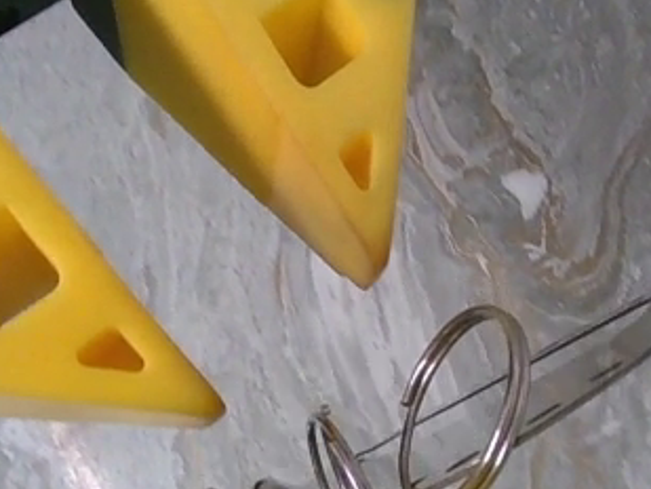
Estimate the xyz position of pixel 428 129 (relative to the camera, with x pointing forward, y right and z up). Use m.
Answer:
(0.362, 0.046, 0.051)

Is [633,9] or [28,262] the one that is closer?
[28,262]

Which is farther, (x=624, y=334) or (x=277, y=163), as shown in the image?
(x=624, y=334)

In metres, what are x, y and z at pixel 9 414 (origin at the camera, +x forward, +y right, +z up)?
(0.092, -0.035, -0.019)

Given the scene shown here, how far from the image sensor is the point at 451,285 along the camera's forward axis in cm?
34.6

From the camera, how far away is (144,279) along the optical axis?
36.3cm

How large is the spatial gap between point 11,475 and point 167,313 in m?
0.09

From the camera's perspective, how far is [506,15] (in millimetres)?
369

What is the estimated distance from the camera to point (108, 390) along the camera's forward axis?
88 millimetres

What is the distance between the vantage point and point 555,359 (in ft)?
1.10

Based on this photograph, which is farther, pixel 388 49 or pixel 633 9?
pixel 633 9

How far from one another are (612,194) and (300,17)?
10.89 inches

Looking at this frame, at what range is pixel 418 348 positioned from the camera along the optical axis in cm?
34.2

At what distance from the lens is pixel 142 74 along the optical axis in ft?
0.43

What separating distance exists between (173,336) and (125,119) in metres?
0.10

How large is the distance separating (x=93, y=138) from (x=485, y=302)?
191 mm

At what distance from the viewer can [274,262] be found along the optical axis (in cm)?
35.8
